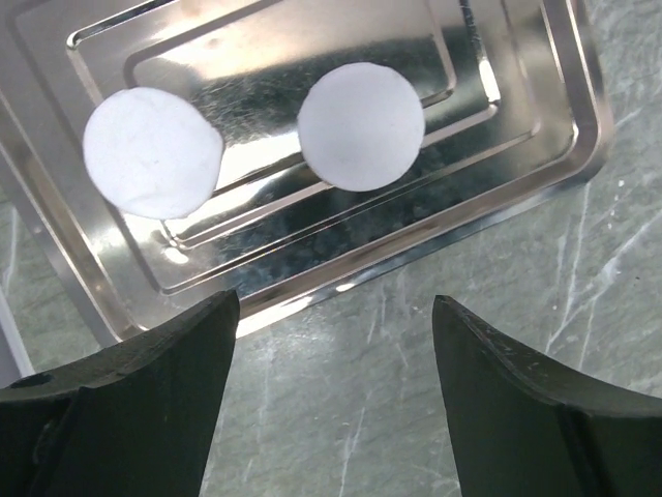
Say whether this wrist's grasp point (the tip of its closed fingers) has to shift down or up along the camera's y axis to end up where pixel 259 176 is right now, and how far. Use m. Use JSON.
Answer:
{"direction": "up", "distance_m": 0.062}

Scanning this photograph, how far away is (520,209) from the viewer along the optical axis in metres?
0.291

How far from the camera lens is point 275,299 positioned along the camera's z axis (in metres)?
0.289

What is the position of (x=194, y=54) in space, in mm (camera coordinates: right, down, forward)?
(-78, -111, 259)

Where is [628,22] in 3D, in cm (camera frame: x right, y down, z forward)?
(18.8, -14.3, 27.1)

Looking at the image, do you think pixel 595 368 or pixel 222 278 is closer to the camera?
pixel 222 278

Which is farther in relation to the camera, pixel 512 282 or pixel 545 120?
pixel 512 282

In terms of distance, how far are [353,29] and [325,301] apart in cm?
16.8

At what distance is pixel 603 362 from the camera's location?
1.050 feet

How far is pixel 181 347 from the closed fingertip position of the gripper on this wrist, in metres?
0.058

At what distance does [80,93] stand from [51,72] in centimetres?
1.8

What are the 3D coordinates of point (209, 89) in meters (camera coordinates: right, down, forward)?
(-0.070, -0.092, 0.263)

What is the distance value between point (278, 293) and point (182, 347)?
0.185 meters

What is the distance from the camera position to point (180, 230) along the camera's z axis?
0.916ft

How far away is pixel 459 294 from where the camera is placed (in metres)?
0.301

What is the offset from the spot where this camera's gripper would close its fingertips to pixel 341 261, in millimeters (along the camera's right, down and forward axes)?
(6, -10, 139)

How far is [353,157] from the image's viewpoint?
0.275 m

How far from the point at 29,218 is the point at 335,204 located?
183 mm

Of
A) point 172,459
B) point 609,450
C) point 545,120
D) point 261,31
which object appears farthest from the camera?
point 545,120

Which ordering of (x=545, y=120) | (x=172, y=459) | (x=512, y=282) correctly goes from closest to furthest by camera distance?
(x=172, y=459)
(x=545, y=120)
(x=512, y=282)

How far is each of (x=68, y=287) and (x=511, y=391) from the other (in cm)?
28.3

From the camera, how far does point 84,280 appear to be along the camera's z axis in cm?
28.2

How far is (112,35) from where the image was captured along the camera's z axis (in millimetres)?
254

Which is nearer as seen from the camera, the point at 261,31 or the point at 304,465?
the point at 261,31

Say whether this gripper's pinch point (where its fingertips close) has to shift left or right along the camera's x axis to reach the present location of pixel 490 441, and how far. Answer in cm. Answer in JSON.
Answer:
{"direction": "right", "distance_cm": 3.1}

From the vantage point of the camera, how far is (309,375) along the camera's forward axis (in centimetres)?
30.6

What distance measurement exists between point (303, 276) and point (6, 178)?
18.2cm
